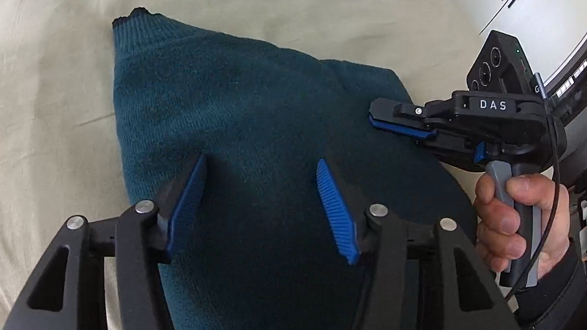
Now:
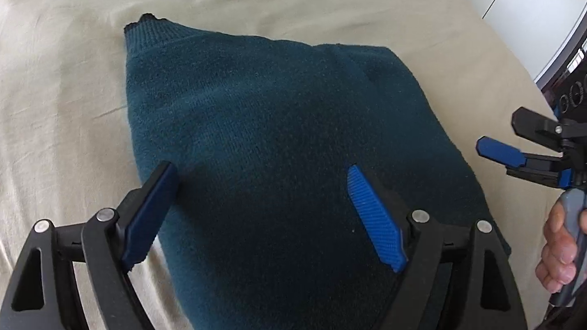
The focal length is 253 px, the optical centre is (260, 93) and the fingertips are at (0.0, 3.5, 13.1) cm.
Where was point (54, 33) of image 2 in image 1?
[38, 17]
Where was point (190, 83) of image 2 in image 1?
[190, 95]
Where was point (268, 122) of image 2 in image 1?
[278, 148]
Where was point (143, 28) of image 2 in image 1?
[134, 24]
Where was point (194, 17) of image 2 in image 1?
[195, 12]
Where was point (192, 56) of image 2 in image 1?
[192, 61]
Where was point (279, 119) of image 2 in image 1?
[290, 145]
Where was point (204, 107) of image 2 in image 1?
[209, 129]
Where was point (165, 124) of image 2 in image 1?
[165, 147]
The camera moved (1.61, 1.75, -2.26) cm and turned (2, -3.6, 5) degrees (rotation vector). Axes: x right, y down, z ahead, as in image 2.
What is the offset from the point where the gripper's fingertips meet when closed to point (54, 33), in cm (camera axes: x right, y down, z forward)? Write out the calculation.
Same point in image 1: (38, 17)
Lens distortion: too large to triangulate
Depth by eye ≈ 19.8 cm
Right of the camera ≈ -22.1 cm
Down from the camera ≈ -6.5 cm
From the fingertips = (right, down, depth) - fingertips = (-22.1, -6.5, 19.8) - (0.0, 3.5, 13.1) = (-22.1, -10.0, 6.7) cm
Between the fingers? no
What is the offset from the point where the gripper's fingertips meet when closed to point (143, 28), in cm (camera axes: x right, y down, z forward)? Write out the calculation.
Same point in image 1: (134, 24)
Lens distortion: too large to triangulate
Depth by eye ≈ 19.6 cm
Right of the camera ≈ -10.1 cm
Down from the camera ≈ -5.6 cm
From the fingertips = (right, down, depth) - fingertips = (-10.1, -5.6, 19.6) - (0.0, 3.5, 13.1) = (-10.1, -9.1, 6.5) cm
Between the fingers? no
